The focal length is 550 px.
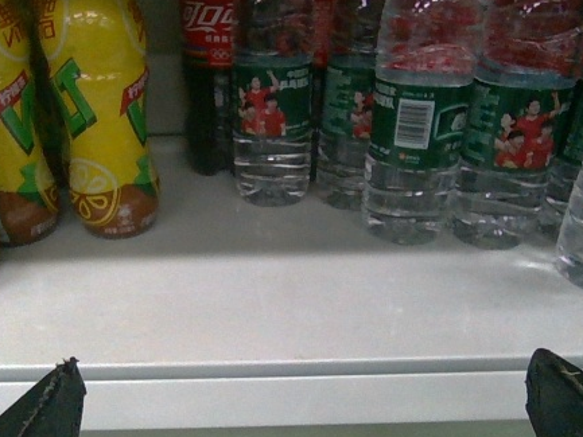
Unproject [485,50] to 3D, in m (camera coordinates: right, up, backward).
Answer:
(0.120, 0.104, -0.357)

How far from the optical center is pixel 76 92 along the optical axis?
0.344m

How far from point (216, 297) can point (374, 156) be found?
0.494 feet

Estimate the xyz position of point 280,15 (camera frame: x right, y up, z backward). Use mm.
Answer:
(-8, 142, -394)

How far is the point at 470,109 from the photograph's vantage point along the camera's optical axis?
1.236 feet

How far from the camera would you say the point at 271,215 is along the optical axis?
0.444 m

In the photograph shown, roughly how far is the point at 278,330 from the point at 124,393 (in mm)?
92

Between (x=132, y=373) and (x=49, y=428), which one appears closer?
(x=49, y=428)

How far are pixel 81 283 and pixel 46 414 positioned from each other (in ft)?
0.929

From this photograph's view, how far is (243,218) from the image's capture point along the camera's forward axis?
0.440 m

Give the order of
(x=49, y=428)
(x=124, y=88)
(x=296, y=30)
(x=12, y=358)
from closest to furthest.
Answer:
(x=49, y=428) < (x=12, y=358) < (x=124, y=88) < (x=296, y=30)

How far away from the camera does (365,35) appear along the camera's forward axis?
0.397 m

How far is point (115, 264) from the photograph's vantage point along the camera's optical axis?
1.201 feet

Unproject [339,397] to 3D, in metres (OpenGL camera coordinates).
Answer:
(0.025, -0.095, -0.283)

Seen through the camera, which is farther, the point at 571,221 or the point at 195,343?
the point at 571,221

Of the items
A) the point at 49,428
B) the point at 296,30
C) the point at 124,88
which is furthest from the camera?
the point at 296,30

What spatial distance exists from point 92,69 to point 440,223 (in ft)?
0.863

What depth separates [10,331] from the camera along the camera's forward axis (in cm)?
29.5

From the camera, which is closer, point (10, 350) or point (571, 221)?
point (10, 350)

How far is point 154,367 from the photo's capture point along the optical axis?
27.8 centimetres

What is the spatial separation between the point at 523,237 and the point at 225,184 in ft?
0.819

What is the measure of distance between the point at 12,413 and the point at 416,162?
0.329 m

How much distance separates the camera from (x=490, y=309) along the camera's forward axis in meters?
0.336
